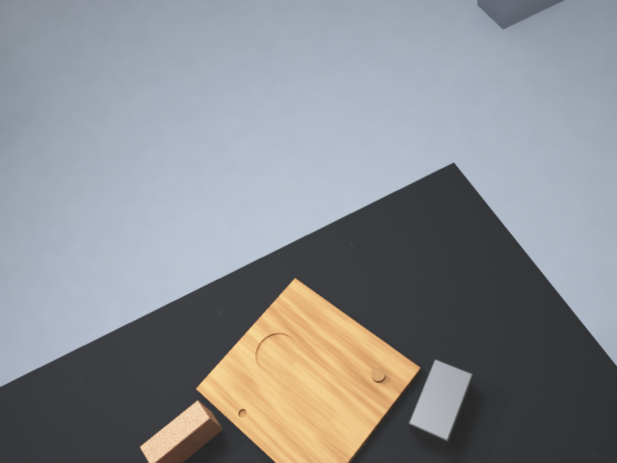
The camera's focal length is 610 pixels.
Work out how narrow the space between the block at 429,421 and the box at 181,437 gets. 212 mm.
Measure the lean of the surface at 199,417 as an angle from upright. 89 degrees.
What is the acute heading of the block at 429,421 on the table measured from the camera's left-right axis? 63 degrees.
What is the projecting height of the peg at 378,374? 7 mm.
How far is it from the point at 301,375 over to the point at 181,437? 148 mm.
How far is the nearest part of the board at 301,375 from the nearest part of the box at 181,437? 7 mm.
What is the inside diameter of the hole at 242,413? 10 mm.
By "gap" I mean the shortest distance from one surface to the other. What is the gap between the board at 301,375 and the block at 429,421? 14 mm.
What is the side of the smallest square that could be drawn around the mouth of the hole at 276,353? 52 mm.
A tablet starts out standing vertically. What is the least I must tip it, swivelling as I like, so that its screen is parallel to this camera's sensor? 57 degrees.
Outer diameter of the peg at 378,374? 16 mm.
